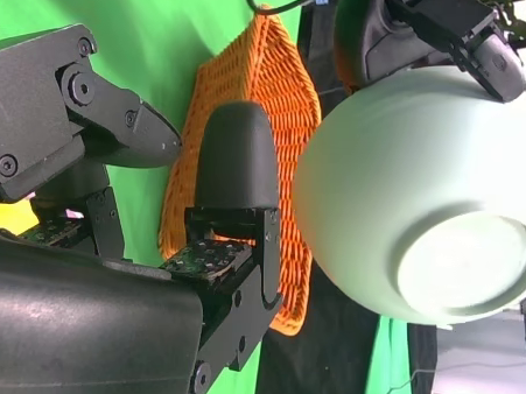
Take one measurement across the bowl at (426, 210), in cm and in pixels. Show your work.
True span ≈ 17.3 cm
Edge pixels: (381, 81), (496, 311)
Span in the image = sqrt((496 - 381)^2 + (311 - 81)^2) = 257 px
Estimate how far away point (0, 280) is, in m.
0.067
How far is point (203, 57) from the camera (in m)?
0.478
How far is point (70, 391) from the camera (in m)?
0.074
